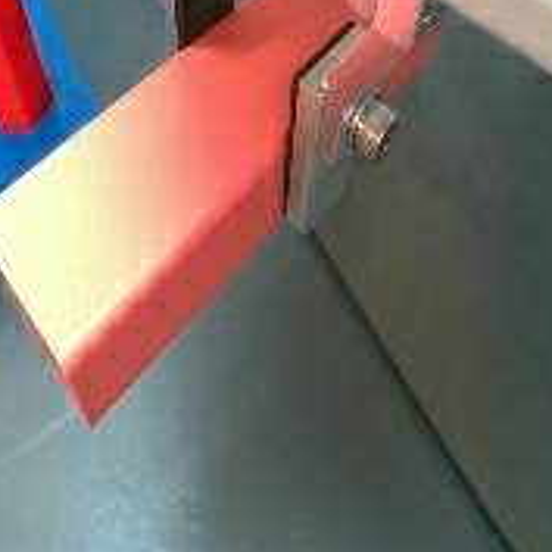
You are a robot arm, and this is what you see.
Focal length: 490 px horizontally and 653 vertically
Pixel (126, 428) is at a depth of 27 centimeters.
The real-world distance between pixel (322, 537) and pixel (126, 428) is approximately 11 centimeters.
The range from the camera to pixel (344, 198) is 31 centimeters.
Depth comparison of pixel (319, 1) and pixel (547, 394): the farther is pixel (547, 394).
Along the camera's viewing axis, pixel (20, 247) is 11 centimeters out.
